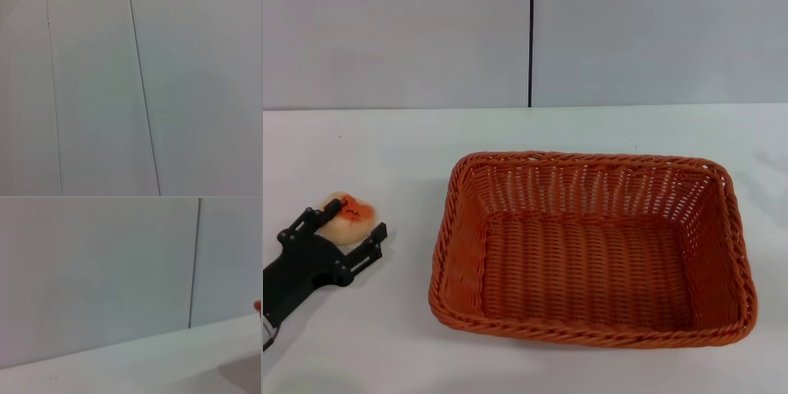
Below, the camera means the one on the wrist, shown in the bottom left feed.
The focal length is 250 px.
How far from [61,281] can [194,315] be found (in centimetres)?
23.5

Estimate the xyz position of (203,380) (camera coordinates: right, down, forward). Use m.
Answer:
(0.089, 0.098, 0.296)

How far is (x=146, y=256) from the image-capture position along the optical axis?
14.12 inches

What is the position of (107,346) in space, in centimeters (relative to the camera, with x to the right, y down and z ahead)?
(-3.0, 7.3, 37.2)

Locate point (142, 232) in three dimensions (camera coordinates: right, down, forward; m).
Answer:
(0.020, -0.089, 0.346)

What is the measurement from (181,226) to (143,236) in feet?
0.211

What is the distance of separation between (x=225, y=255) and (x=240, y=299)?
102 millimetres

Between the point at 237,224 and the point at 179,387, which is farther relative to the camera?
the point at 237,224

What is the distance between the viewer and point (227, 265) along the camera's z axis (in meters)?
0.429

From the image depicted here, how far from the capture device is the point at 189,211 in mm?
367

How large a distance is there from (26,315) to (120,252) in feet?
0.477

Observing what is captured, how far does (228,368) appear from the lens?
0.320 meters

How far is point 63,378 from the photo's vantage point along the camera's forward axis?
0.977 feet

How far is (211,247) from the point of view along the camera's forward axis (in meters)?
0.403

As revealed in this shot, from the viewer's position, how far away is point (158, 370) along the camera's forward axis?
1.028ft

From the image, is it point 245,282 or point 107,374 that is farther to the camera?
point 245,282

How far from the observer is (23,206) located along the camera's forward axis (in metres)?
0.278

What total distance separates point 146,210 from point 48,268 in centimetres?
15.1

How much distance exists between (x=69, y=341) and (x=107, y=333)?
2.20 inches

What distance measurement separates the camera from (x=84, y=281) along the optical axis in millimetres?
329
